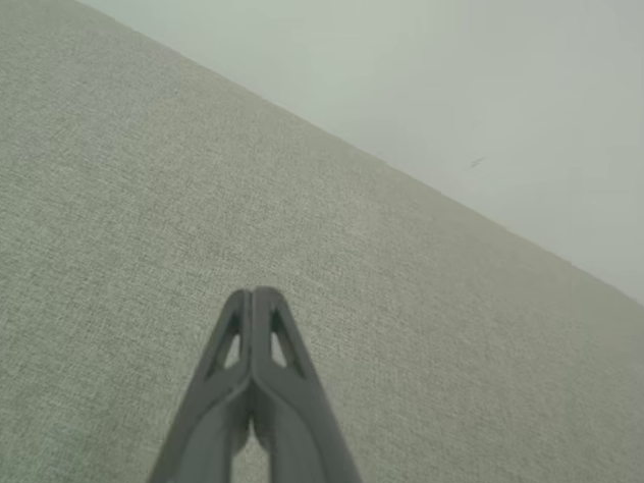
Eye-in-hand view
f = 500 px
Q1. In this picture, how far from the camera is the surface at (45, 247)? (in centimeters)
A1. roughly 19 cm

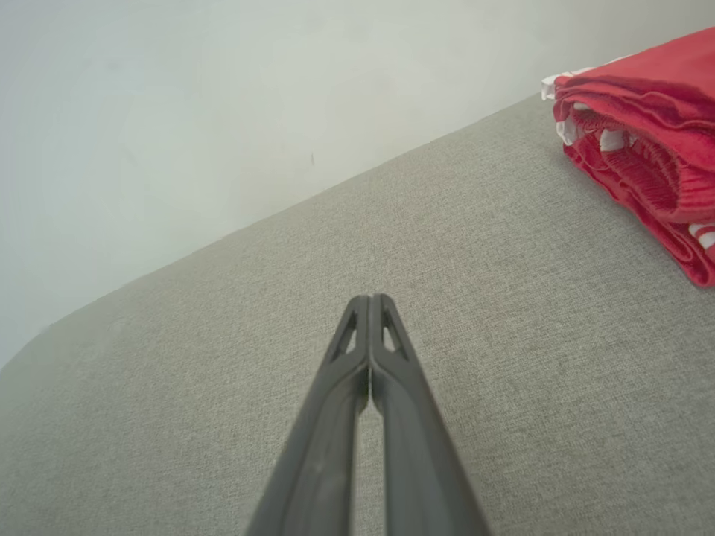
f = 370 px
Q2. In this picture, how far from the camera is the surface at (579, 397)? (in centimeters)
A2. roughly 15 cm

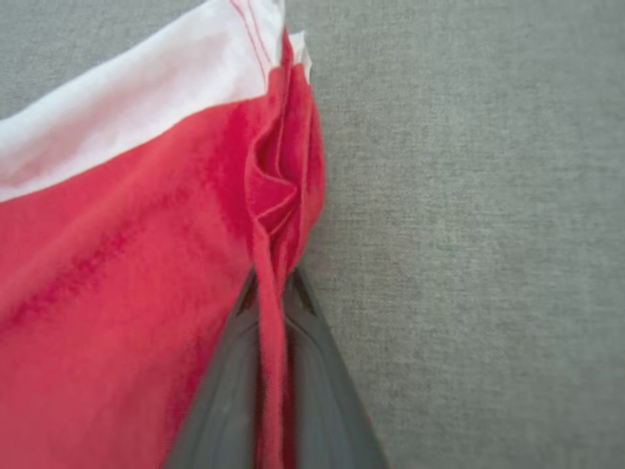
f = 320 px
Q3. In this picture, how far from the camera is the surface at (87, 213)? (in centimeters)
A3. roughly 11 cm

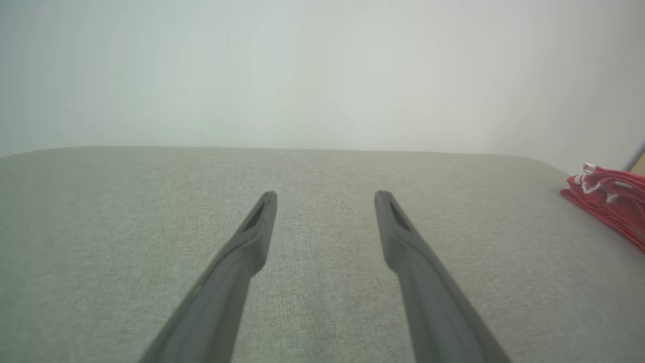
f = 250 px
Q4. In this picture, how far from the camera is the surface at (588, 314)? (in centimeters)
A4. roughly 20 cm

